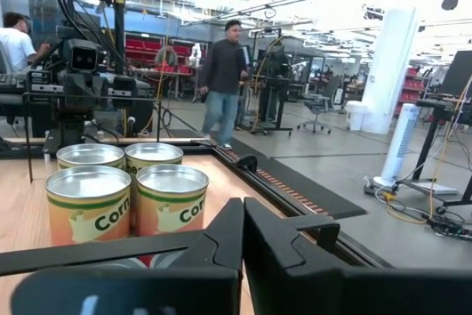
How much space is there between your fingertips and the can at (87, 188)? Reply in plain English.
roughly 6.7 in

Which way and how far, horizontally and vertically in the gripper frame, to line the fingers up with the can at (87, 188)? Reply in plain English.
You'd move 4.5 in to the left and 1.9 in down.

